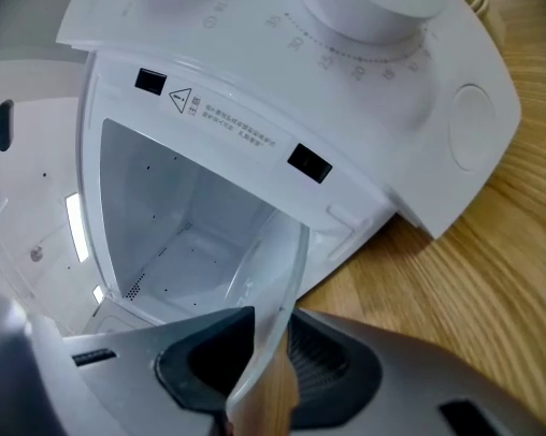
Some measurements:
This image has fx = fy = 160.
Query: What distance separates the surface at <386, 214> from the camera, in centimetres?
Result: I'd say 9.3 centimetres.
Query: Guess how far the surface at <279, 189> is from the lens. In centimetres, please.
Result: Somewhere near 9.2 centimetres.
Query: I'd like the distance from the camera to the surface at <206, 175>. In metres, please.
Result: Around 0.330 metres.
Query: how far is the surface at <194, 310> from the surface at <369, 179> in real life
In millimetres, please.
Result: Close to 336 millimetres.
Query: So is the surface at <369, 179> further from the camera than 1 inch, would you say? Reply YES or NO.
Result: YES
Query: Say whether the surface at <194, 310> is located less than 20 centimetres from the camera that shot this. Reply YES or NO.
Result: NO
